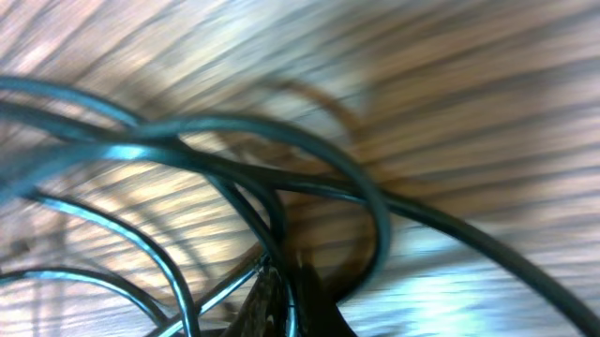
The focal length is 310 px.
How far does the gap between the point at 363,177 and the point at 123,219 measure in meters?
0.08

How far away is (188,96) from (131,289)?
0.09 metres

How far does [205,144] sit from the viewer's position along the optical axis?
85 mm

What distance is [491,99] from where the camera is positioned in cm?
6.5

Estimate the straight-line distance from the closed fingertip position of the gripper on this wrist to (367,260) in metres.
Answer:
0.02

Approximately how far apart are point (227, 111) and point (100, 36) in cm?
4.0

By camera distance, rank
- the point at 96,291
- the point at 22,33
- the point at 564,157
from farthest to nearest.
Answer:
1. the point at 96,291
2. the point at 22,33
3. the point at 564,157

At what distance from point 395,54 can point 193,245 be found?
8.4 cm

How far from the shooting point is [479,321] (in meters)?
0.09

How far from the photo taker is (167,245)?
10.5 centimetres

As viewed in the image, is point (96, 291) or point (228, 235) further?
point (96, 291)

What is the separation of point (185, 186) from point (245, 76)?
0.131 ft

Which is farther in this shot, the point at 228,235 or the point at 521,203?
the point at 228,235

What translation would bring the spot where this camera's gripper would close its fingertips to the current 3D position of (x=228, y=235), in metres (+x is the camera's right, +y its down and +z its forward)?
(-0.022, -0.013, 0.002)

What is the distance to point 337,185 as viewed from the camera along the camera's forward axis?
80mm

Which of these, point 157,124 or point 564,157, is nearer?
point 564,157

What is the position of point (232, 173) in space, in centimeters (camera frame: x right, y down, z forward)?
(-1.8, 0.2, 8.5)

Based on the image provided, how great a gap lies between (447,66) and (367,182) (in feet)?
0.10

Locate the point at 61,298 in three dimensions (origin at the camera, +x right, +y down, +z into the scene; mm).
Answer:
(-105, 58, 133)

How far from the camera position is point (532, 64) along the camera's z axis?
0.198 ft

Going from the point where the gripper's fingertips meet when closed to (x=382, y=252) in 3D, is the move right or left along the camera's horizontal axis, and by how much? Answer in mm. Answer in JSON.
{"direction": "right", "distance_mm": 24}

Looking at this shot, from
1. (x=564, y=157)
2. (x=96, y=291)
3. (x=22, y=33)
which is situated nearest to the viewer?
(x=564, y=157)

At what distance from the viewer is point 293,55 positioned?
71 millimetres

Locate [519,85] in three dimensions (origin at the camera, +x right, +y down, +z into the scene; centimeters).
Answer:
(4.6, -1.7, 6.2)

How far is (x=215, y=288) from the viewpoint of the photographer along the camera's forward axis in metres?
0.11

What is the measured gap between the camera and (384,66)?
6.7 cm

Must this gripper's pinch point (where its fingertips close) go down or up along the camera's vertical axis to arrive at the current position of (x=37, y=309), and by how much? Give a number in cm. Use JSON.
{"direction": "down", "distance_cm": 3.2}
